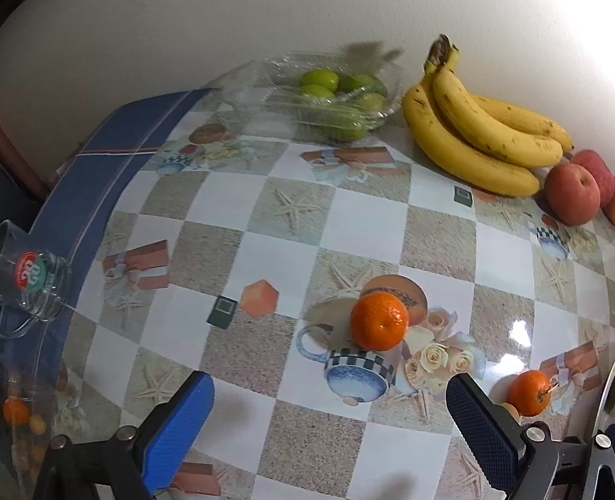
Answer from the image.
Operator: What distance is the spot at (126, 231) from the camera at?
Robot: 26.2 centimeters
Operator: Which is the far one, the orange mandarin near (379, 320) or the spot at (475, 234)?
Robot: the spot at (475, 234)
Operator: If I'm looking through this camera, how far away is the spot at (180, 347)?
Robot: 20.3 centimeters
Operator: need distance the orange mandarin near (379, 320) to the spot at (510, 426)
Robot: 11.2 centimeters
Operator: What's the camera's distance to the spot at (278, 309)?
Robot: 21.1 centimeters
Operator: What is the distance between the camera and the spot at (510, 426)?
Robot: 5.7 centimeters
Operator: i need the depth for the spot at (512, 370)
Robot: 16.6 centimeters
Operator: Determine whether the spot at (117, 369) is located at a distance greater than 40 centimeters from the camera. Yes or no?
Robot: no
